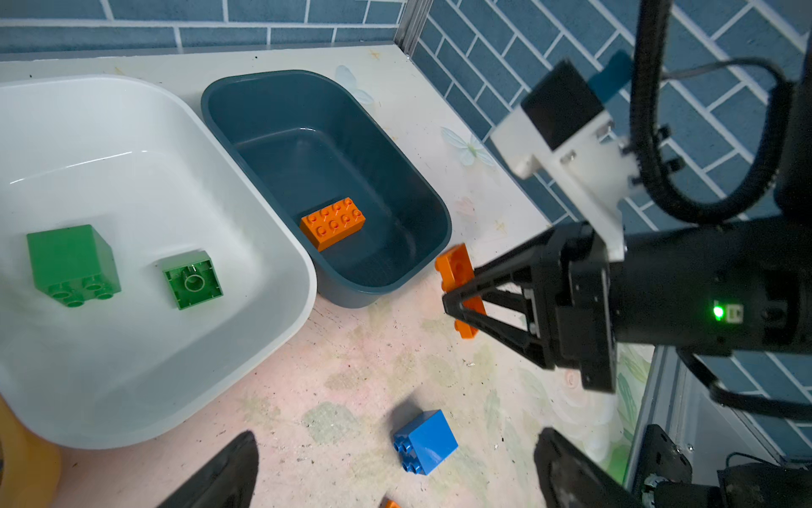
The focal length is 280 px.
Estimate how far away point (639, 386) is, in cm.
42.8
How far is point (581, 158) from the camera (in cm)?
12.2
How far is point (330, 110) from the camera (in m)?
0.336
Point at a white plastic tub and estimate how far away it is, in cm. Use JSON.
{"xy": [131, 374], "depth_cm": 20.2}
